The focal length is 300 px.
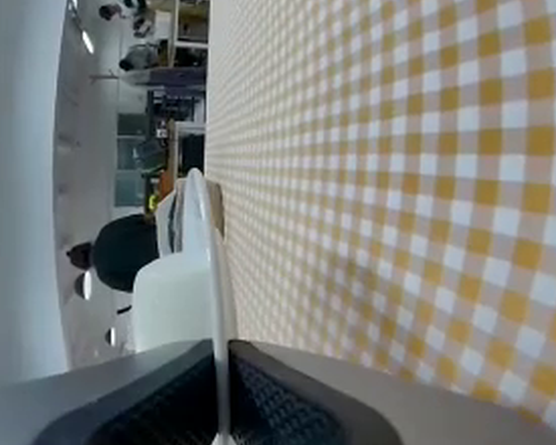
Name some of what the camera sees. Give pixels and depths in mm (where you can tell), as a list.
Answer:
- plate [211, 259]
- cloth [470, 29]: 117 mm

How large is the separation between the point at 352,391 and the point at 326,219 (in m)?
0.169

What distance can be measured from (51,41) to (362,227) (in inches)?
160.21

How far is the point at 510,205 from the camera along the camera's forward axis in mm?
113

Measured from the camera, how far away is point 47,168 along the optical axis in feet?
9.166

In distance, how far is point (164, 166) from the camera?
2.459 metres

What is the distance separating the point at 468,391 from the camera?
12.6 cm

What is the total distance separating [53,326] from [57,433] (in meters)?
4.242

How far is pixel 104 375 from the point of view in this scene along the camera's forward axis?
0.073 meters

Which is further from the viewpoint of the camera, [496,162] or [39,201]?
[39,201]

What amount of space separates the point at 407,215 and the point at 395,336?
0.069 meters

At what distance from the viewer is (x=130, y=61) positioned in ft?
10.208

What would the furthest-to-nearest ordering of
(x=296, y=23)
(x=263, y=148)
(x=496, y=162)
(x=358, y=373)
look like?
1. (x=263, y=148)
2. (x=296, y=23)
3. (x=496, y=162)
4. (x=358, y=373)

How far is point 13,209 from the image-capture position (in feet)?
8.725

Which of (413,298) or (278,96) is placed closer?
(413,298)

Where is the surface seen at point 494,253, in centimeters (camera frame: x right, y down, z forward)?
(9.2, 1.5, 12.0)

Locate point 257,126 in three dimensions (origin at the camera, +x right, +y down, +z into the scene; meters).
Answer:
(-0.024, -0.123, 0.379)

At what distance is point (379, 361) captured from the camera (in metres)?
0.182
